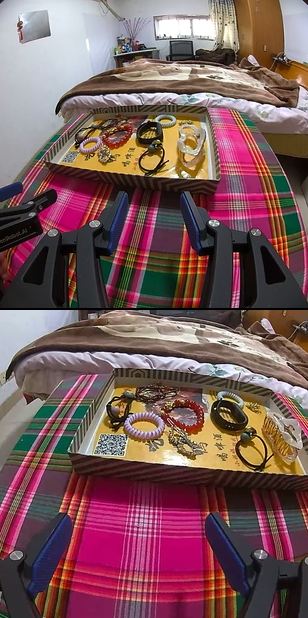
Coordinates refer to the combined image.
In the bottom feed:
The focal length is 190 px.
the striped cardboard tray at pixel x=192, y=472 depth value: 18.5 cm
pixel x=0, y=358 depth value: 93.0 cm
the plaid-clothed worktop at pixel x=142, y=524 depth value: 17.5 cm
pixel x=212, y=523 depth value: 10.5 cm
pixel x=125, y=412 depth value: 27.0 cm
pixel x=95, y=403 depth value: 25.1 cm
